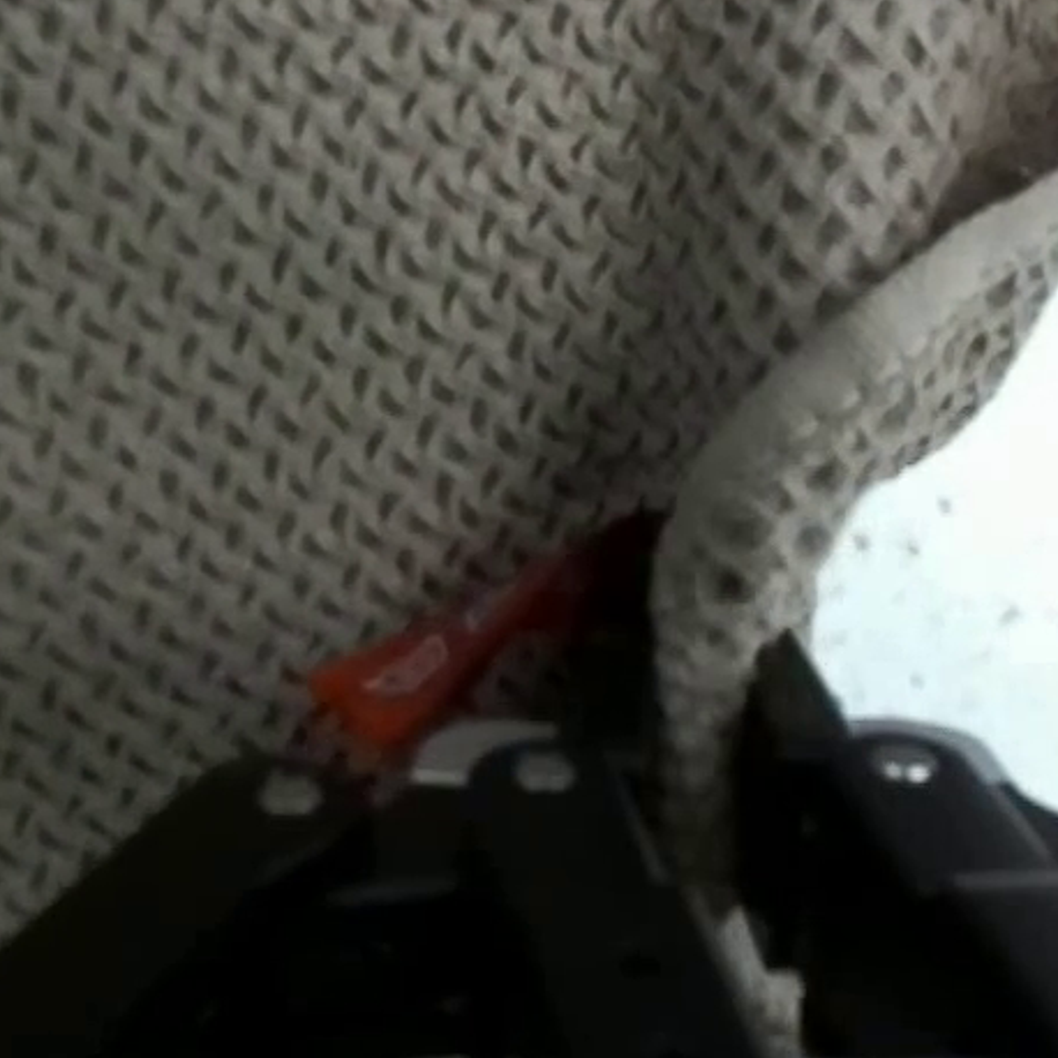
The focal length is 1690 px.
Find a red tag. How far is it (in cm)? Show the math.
Location: (391, 689)
Edges: (338, 720), (579, 602)
Apparent size = √((579 - 338)² + (720 - 602)²) = 268 px
True size ≈ 2.7 cm
Depth = focal length × true size / apparent size = 1690 × 2.7 / 268 = 17.0 cm
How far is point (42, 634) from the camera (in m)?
0.167
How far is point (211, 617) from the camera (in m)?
0.168
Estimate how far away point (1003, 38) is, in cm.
15.7
